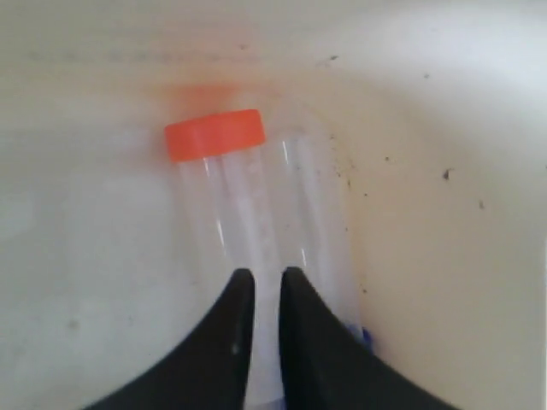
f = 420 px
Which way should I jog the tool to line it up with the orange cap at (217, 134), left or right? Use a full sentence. Compared with the jaws, the orange cap at (217, 134) is off to the left.
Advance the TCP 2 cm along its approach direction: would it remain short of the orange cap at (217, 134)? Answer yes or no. Yes
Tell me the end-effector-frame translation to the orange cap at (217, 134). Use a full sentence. The TCP reaches the orange cap at (217, 134) after a tool-frame translation of 1.7 cm left, 4.1 cm up and 3.1 cm forward.
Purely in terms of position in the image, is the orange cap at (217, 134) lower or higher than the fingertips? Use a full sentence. In the image, the orange cap at (217, 134) appears higher than the fingertips.
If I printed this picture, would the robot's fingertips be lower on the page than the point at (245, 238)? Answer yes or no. Yes.
